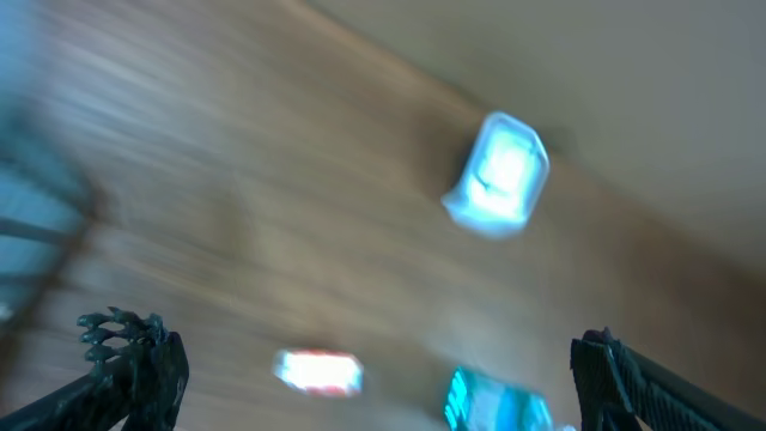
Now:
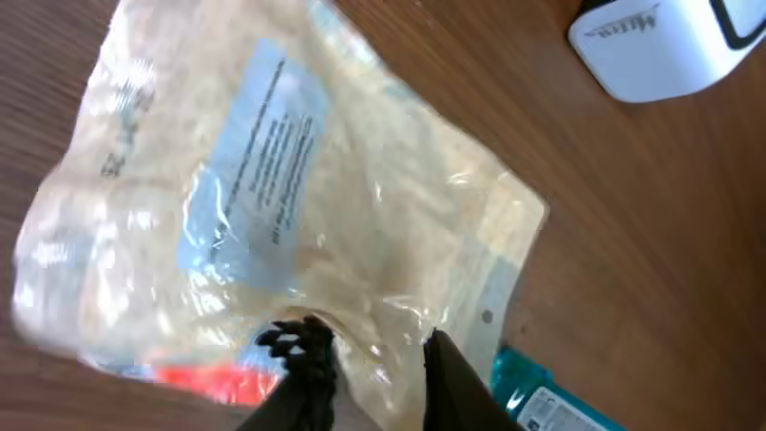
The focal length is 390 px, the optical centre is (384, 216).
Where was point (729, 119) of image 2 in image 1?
[581, 198]
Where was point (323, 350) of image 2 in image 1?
on the gripper
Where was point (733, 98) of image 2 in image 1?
[577, 186]
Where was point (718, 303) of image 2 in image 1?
[642, 313]
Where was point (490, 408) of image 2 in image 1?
on the gripper
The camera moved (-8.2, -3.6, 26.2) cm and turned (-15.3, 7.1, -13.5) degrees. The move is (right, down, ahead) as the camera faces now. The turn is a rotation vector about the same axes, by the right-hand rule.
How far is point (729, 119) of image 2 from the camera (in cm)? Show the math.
Match in image 1: (581, 198)
Lens distortion: small
Corrected for the turn = (581, 198) rotated by (15.3, -7.1, 13.5) degrees = (540, 136)
Shift in x = 540 - 729 = -189 px
Pixels from centre = 540 - 384 = 156 px
Depth = (focal length × move right - pixels from centre × move ahead) / shift = (390 × (-8.2) - 156 × 26.2) / (-189) = (-3198 - 4087.2) / (-189) = -7285.2 / (-189) = 38.5 cm
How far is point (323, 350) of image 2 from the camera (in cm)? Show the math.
Match in image 1: it moves with the camera, so can't triangulate
Estimated depth ≈ 8.3 cm
